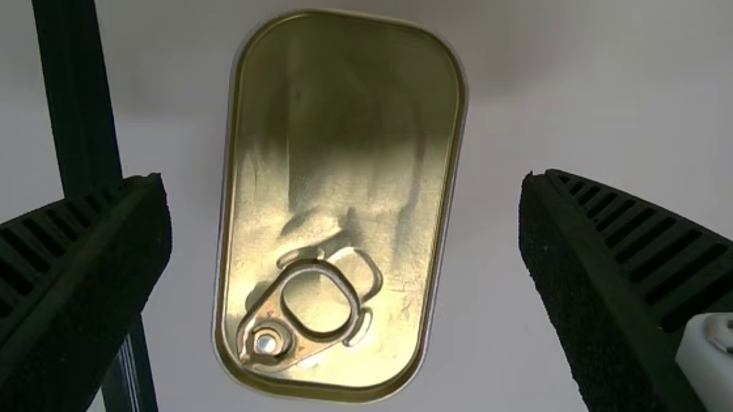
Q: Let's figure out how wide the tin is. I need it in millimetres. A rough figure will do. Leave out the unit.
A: 57
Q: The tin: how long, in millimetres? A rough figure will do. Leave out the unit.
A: 101
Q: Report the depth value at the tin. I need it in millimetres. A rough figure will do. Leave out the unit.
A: 124
